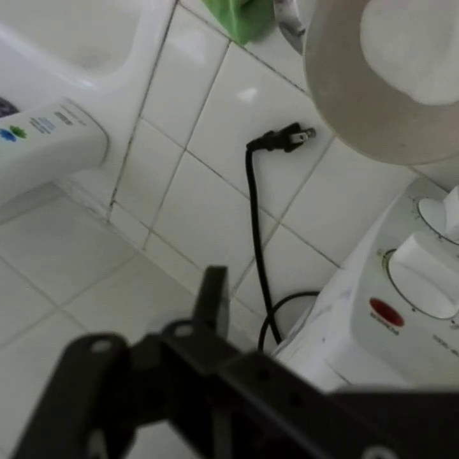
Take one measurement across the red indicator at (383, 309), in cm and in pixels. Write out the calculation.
Physical span ~ 1.7 cm
Endpoints: (370, 299), (403, 325)
Span in the image = sqrt((403 - 370)**2 + (325 - 299)**2) = 42 px
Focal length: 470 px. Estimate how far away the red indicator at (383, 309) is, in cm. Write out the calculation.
Distance from the camera = focal length * physical span / span in the image = 470 * 1.7 / 42 = 19.0 cm
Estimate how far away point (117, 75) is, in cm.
43.7
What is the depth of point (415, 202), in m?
0.289
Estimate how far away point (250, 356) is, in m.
0.097
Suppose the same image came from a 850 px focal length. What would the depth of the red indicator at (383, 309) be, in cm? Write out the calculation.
Distance from the camera = focal length * physical span / span in the image = 850 * 1.7 / 42 = 34.4 cm
